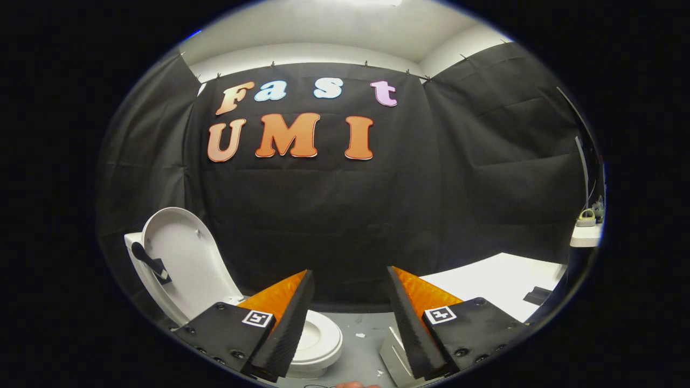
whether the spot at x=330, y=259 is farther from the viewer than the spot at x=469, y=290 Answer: Yes
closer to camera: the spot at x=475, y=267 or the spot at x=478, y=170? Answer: The spot at x=475, y=267
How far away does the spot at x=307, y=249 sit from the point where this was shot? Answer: Around 102.4 centimeters
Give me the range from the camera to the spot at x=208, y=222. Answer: Around 96.9 centimeters
